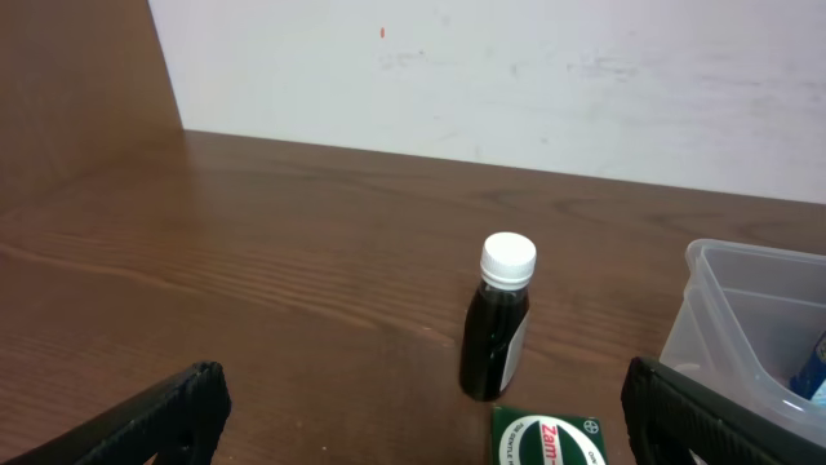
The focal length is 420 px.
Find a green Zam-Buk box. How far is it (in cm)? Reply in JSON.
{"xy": [534, 439], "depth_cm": 22.8}
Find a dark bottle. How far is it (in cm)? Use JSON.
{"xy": [497, 311], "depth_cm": 24.3}
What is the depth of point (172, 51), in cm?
64.2
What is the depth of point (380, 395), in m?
0.281
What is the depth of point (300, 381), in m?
0.289
